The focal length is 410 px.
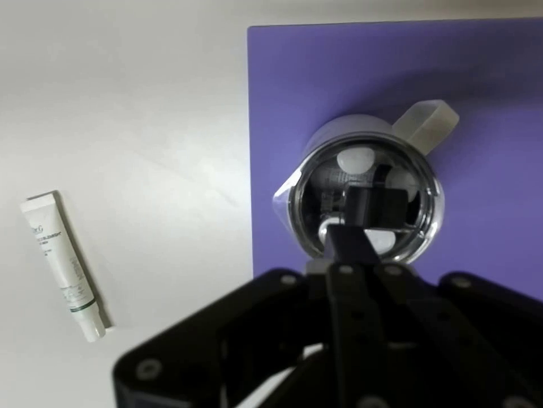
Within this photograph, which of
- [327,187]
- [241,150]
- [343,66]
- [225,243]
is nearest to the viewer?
[327,187]

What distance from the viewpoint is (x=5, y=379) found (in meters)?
0.45

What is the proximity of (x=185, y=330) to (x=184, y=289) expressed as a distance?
0.957ft

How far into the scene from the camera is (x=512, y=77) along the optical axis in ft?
0.95

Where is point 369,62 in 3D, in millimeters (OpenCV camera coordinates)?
(70, -102, 299)

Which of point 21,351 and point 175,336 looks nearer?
point 175,336

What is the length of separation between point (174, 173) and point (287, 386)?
0.28m

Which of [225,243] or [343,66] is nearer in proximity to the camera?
[343,66]

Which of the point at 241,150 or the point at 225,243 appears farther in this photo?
the point at 225,243

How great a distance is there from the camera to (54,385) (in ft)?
1.44

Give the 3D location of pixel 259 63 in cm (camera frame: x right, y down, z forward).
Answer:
(-0.9, -10.4, 31.0)

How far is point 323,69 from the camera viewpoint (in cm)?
30.4

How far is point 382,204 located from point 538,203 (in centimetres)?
15.9

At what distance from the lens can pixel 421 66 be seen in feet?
0.97

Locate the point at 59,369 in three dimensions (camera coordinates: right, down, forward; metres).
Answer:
(-0.220, 0.171, 0.431)

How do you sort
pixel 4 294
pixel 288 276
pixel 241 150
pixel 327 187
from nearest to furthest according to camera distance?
pixel 288 276
pixel 327 187
pixel 241 150
pixel 4 294

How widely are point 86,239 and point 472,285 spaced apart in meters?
0.34

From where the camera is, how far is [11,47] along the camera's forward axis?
0.34 metres

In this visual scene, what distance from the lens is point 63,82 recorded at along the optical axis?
33.7cm

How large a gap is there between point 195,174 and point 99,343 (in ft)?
0.68

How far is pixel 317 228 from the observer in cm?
24.5

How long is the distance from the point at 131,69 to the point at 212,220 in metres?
0.14

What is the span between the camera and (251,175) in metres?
0.34
